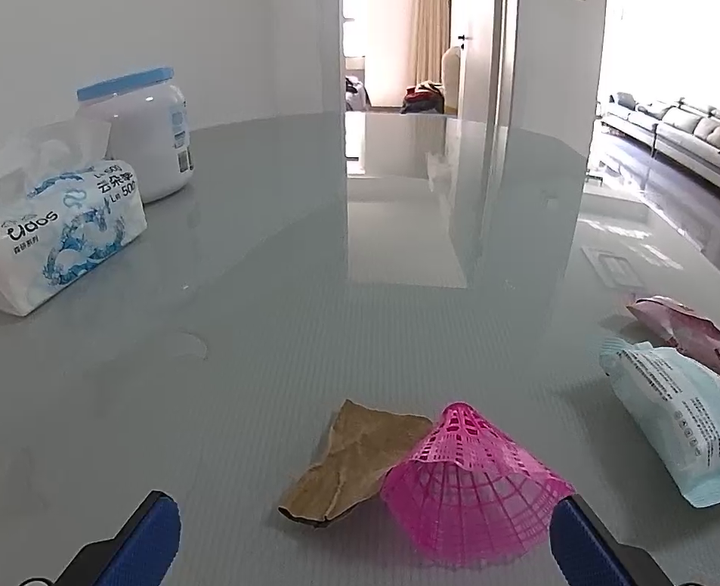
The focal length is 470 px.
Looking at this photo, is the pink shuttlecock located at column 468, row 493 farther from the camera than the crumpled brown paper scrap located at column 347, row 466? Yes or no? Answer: no
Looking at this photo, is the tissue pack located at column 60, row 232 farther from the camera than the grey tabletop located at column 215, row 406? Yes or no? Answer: yes
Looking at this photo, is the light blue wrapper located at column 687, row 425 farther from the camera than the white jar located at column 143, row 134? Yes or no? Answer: no
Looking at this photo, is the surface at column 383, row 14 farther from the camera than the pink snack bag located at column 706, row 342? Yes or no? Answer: yes
